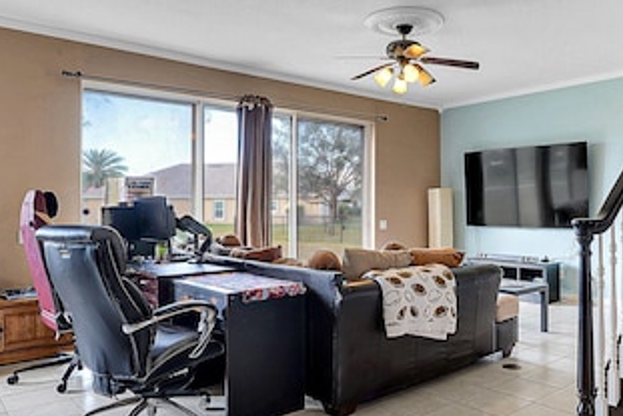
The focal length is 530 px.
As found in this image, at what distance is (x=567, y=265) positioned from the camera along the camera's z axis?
6.37 meters

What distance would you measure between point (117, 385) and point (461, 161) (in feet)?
19.9

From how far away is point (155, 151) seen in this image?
5752 mm

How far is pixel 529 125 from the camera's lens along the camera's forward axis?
6.88 metres

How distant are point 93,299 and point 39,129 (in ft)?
9.25

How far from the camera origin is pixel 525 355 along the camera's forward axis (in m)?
4.19

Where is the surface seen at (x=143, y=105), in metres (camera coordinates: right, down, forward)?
(-1.65, -1.06, 5.73)

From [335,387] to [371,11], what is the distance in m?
2.90

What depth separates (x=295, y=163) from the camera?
6.75 meters

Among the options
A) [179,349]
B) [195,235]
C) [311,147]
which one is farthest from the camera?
[311,147]

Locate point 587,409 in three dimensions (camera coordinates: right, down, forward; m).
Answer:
(1.04, 0.75, 1.87)

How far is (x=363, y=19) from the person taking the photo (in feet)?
14.6

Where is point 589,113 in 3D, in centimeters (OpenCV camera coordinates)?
(350, -119, 617)

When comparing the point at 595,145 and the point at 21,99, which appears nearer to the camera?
the point at 21,99

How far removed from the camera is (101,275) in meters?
2.69

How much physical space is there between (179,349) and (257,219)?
3245 millimetres

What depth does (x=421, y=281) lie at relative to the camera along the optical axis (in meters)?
3.37

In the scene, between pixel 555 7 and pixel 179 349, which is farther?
pixel 555 7

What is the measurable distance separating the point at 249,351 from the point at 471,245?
537 cm

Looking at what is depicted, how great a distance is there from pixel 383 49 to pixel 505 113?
9.16 feet

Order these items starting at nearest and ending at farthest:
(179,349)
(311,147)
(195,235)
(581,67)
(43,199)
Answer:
(179,349)
(43,199)
(195,235)
(581,67)
(311,147)

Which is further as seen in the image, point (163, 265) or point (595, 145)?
point (595, 145)

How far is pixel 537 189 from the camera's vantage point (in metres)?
6.66
